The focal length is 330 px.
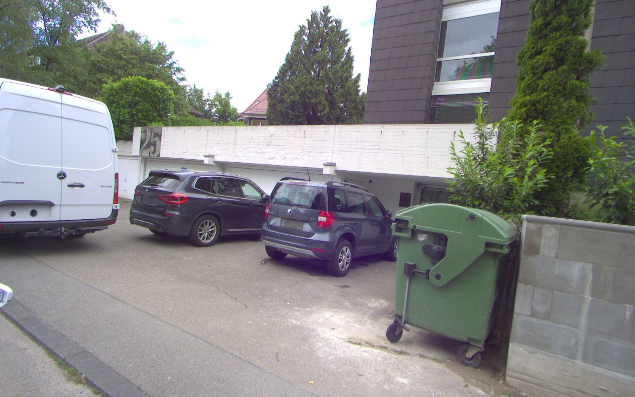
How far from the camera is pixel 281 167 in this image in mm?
11426

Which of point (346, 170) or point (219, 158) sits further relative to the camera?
point (219, 158)

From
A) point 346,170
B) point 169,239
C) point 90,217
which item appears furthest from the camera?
point 346,170

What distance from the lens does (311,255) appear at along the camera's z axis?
5.65 m

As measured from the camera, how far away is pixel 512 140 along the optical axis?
4.50 meters

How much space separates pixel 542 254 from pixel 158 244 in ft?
22.4

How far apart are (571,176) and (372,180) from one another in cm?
761

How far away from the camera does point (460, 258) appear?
2912 millimetres

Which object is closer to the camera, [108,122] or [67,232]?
[67,232]

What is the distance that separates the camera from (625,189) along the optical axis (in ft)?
11.5

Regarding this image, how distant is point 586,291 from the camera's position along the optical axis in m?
2.54

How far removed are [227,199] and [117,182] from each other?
2.26 metres

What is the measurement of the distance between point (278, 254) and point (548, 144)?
4.87 metres

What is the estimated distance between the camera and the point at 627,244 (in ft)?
7.95

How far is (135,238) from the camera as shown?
747 cm

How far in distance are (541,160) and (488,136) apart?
28.3 inches

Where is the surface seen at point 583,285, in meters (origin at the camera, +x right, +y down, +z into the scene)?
(2.09, 0.59, 2.58)

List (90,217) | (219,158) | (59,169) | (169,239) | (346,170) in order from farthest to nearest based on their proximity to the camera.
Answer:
(219,158) → (346,170) → (169,239) → (90,217) → (59,169)

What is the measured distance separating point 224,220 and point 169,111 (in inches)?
451

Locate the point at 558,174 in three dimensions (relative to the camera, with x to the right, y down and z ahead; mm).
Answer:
(3095, -411, 4214)

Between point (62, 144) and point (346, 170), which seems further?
point (346, 170)

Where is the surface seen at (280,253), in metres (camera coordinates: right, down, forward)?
(-0.80, 0.93, 6.84)

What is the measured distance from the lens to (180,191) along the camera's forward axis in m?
6.82
